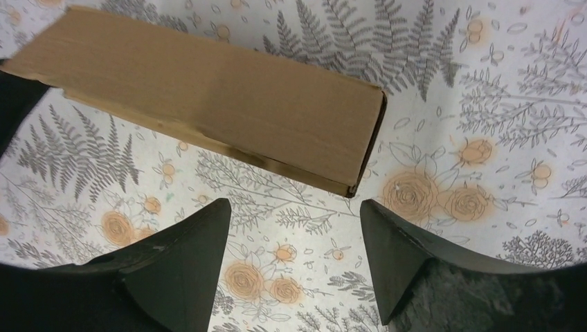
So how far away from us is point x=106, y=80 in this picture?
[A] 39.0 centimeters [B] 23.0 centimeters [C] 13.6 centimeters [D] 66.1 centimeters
[C] 13.6 centimeters
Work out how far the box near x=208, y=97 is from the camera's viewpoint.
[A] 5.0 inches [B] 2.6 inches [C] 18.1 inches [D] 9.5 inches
[A] 5.0 inches
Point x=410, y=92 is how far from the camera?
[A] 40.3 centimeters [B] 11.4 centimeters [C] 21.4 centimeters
[C] 21.4 centimeters
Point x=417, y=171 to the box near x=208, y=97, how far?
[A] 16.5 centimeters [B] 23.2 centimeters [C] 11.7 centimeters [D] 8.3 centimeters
[A] 16.5 centimeters
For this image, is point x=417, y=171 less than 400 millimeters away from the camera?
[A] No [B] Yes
[B] Yes
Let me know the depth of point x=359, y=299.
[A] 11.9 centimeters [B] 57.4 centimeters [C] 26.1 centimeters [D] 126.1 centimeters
[C] 26.1 centimeters
